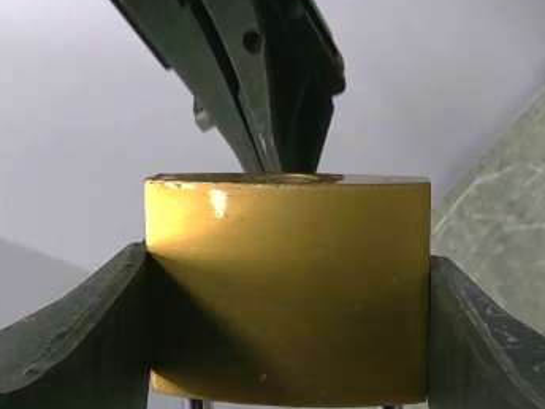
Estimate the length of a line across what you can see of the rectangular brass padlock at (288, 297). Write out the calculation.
True size ~ 4.5 cm
Endpoints: (288, 175), (288, 405)
Apparent size = 405 - 175 = 230 px
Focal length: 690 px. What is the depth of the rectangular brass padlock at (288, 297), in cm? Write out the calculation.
Depth = focal length * true size / apparent size = 690 * 4.5 / 230 = 13.5 cm
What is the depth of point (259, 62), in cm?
27.7
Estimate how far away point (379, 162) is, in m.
0.957
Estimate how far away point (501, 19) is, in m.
0.835
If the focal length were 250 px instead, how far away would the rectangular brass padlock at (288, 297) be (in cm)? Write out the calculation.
Depth = focal length * true size / apparent size = 250 * 4.5 / 230 = 4.9 cm
